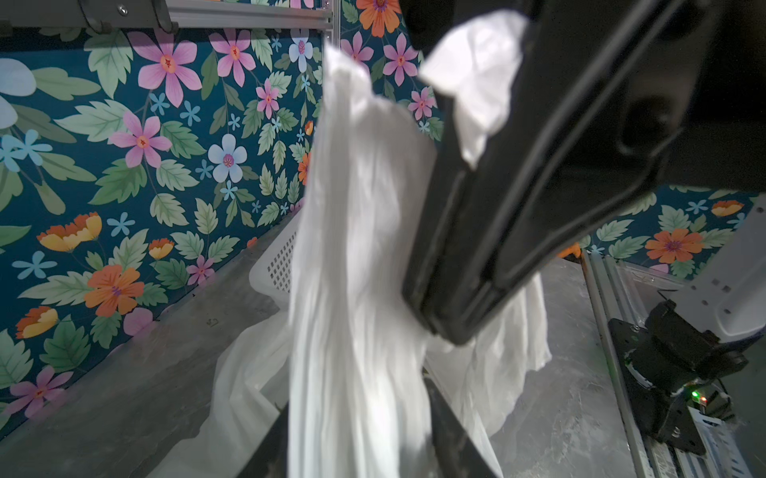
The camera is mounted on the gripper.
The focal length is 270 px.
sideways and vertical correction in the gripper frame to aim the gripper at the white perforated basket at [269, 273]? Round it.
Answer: Left by 17 centimeters and down by 16 centimeters.
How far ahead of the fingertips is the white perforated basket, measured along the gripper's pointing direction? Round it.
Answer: Roughly 32 centimeters.
